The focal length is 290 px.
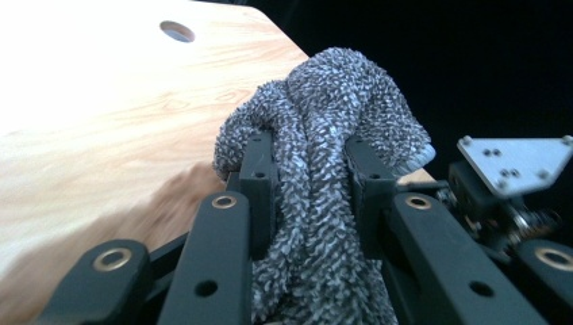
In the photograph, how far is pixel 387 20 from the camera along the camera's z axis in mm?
1145

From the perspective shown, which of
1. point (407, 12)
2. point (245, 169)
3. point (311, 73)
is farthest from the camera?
point (407, 12)

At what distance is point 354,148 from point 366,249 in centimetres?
3.3

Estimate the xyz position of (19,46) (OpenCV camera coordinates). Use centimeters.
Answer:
(-24.5, -10.6, 26.7)

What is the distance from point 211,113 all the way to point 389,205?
290 millimetres

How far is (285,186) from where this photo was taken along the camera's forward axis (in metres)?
0.09

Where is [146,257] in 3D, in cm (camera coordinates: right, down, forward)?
(-2.9, 2.0, 6.0)

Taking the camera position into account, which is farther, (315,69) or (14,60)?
(14,60)

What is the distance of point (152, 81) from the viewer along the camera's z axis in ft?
1.06

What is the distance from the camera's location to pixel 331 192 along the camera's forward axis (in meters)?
0.09

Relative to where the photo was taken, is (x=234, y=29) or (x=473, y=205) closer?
(x=473, y=205)

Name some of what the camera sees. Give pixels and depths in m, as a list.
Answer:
- grey towel [325, 136]: 0.097 m

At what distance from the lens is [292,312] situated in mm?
78

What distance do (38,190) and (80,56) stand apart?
0.16 metres

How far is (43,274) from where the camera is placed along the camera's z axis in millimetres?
174

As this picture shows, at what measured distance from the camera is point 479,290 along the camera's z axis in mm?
51

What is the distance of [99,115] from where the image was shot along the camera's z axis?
262 mm
